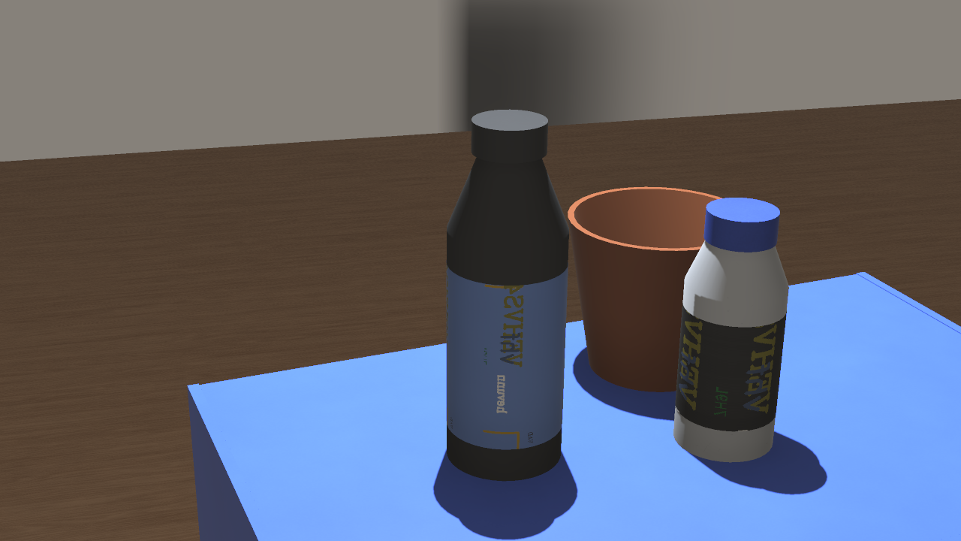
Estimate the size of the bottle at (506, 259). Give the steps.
Real size ≈ 15.3 cm
Endpoints: (502, 480), (510, 110)
Size in pixels = √((510 - 502)² + (480 - 110)²) = 370 px
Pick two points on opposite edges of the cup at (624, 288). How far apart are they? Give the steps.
Real size ≈ 10.1 cm
Endpoints: (603, 378), (648, 187)
Size in pixels = √((648 - 603)² + (378 - 187)²) = 196 px
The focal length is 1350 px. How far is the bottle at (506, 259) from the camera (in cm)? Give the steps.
Distance from the camera = focal length × real size / size in pixels = 1350 × 15.3 / 370 = 55.8 cm
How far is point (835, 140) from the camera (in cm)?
555.8
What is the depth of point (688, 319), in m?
0.564
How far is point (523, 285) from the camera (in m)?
0.526
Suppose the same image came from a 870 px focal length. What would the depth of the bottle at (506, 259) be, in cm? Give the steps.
Distance from the camera = focal length × real size / size in pixels = 870 × 15.3 / 370 = 36.0 cm
